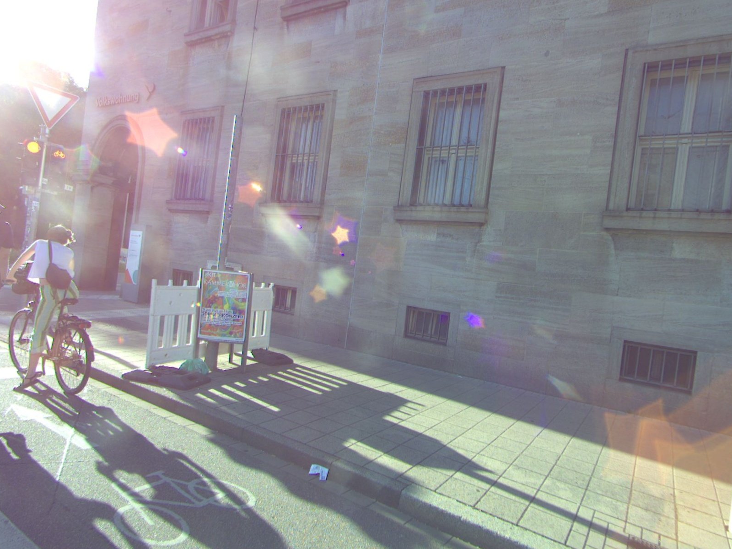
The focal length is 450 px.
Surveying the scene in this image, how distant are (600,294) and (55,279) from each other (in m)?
6.56

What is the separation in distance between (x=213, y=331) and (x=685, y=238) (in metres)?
6.13

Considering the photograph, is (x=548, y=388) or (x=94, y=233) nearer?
(x=548, y=388)

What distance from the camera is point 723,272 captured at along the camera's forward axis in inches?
210

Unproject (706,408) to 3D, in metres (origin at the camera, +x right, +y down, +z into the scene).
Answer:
(4.17, 1.57, 5.29)

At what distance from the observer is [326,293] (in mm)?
8729

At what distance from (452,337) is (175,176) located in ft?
27.1

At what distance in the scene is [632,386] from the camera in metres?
5.77

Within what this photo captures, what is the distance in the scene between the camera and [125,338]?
7752 millimetres

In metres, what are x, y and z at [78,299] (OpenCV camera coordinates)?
(-3.10, 0.26, 5.02)

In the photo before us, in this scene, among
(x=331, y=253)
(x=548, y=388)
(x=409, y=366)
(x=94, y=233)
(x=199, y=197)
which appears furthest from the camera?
(x=94, y=233)

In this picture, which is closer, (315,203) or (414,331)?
(414,331)

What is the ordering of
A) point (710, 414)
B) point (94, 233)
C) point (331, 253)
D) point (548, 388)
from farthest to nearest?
1. point (94, 233)
2. point (331, 253)
3. point (548, 388)
4. point (710, 414)

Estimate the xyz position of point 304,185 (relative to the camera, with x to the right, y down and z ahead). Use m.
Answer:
(-1.28, -1.80, 9.64)

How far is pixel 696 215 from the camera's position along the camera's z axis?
5429 millimetres

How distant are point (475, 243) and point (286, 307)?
429 cm

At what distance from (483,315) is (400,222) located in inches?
84.7

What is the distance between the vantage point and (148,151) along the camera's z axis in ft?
40.8

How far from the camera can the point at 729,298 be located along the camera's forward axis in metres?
5.30

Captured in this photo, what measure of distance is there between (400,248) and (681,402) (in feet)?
15.1

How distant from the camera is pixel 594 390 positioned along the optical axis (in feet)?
19.7

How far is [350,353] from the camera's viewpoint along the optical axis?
7.94 meters
